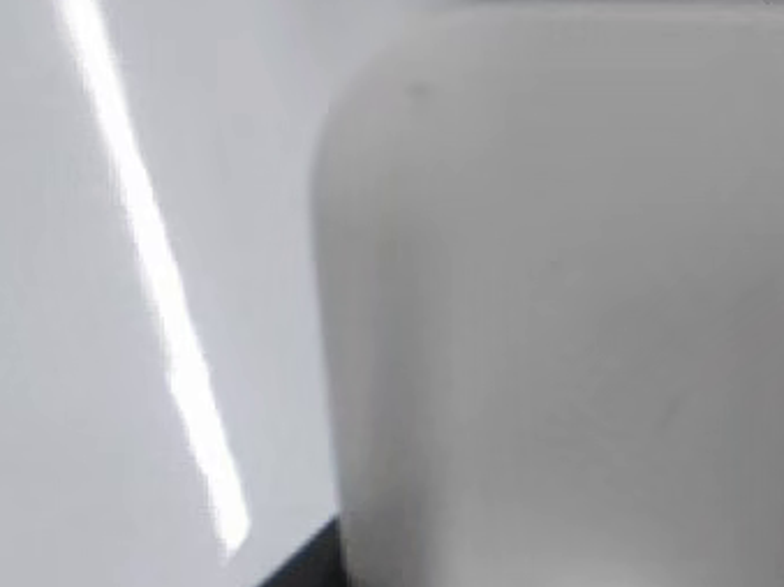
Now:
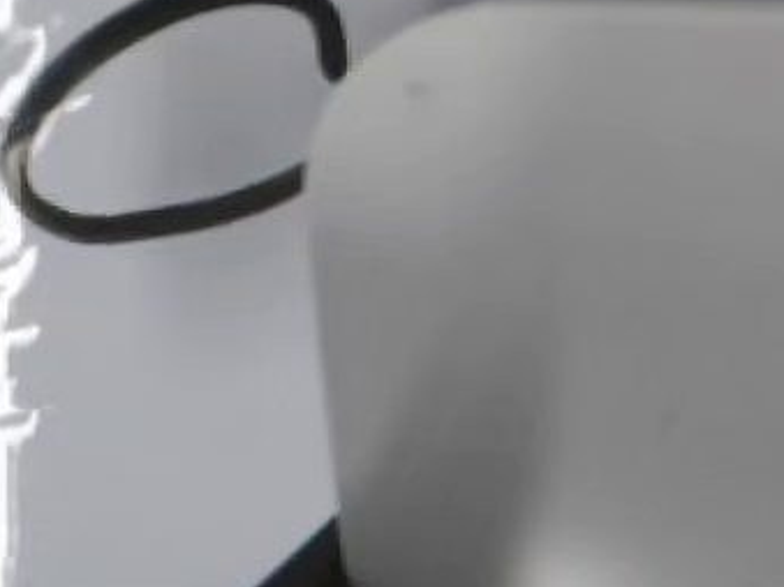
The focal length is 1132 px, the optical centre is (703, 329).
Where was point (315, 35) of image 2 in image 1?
out of view
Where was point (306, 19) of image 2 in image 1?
out of view
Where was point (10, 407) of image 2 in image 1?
out of view
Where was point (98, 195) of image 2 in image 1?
out of view
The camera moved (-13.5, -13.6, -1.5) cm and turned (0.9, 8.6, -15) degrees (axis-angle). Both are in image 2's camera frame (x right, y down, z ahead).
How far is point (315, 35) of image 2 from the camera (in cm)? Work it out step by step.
Same point in image 1: out of view, so can't triangulate
Depth by eye ≈ 11.6 cm
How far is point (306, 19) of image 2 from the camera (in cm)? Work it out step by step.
Same point in image 1: out of view, so can't triangulate
Depth by eye ≈ 11.5 cm
